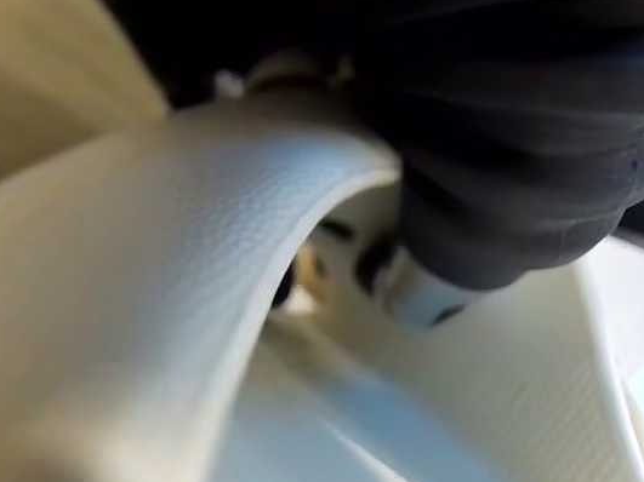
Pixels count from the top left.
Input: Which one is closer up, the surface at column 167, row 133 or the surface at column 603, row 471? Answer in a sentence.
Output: Comparing how far the surface at column 167, row 133 and the surface at column 603, row 471 are from the camera, the nearer is the surface at column 167, row 133.
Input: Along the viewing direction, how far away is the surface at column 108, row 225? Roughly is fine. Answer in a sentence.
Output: The distance between the lens and the surface at column 108, row 225 is 6 cm.
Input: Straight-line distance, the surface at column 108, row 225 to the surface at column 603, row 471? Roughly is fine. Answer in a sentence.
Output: The 3D distance between the surface at column 108, row 225 and the surface at column 603, row 471 comes to 13 cm.
